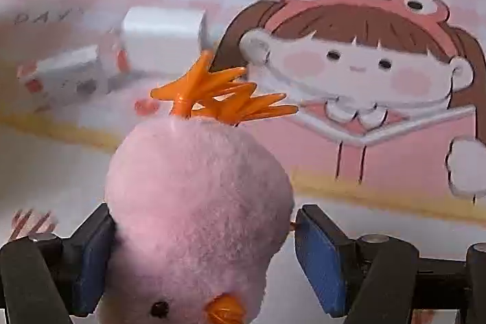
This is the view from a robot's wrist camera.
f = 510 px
Robot gripper fingers open to 10 cm: is the small white block @ (165, 42) narrow enough to fit between them? Yes
To reach the small white block @ (165, 42) in this image, which way should the pink plush chick go vertically? up
Seen from the camera, does the pink plush chick have to move closer or farther to get over to the small white block @ (165, 42)? farther
Holding the camera still, in which sideways direction must the small white block @ (165, 42) be moved to be centred in the image? right
